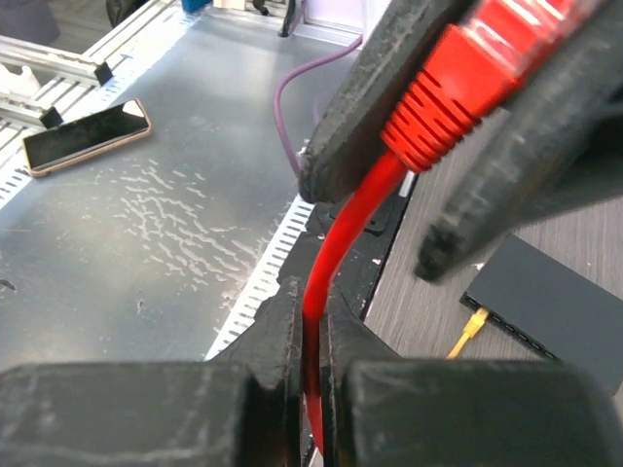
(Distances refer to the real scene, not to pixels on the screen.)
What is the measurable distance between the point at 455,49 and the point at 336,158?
0.080 feet

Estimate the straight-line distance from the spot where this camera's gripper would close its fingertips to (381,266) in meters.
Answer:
0.341

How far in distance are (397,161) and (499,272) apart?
0.408 m

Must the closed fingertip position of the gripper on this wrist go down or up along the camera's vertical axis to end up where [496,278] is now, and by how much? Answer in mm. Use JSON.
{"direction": "down", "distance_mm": 27}

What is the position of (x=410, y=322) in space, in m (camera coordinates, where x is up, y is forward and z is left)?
(-0.093, 0.435, -0.103)

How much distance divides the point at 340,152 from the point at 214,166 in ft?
1.696

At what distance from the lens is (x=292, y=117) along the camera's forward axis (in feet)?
2.025

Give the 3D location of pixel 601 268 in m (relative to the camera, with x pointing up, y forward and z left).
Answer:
(-0.039, 0.466, -0.329)

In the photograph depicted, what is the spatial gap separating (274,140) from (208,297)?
0.813 ft

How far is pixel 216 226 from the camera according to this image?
0.507 meters

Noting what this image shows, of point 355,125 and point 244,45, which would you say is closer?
point 355,125

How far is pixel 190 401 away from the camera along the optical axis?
0.034 m

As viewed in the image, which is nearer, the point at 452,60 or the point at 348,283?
the point at 452,60

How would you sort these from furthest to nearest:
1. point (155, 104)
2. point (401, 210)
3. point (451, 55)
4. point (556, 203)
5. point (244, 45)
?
point (244, 45)
point (155, 104)
point (401, 210)
point (556, 203)
point (451, 55)

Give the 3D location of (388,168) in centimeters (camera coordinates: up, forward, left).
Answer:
(1.2, 7.8, -1.4)

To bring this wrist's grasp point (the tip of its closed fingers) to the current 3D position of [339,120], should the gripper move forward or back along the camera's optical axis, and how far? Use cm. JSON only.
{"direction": "back", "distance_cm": 8.1}

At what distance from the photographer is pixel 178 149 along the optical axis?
58.3cm

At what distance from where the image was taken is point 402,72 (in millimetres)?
67

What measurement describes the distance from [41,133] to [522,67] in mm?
672

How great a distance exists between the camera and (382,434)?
0.033 meters

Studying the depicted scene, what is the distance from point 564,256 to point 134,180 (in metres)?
0.535

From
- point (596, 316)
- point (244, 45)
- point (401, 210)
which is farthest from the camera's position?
point (244, 45)

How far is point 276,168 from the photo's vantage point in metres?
0.559

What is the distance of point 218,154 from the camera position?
577 millimetres

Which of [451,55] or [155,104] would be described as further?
[155,104]

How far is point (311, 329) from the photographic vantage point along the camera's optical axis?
0.108 meters

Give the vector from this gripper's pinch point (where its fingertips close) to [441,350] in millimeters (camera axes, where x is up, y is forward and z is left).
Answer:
(-98, 268, -130)
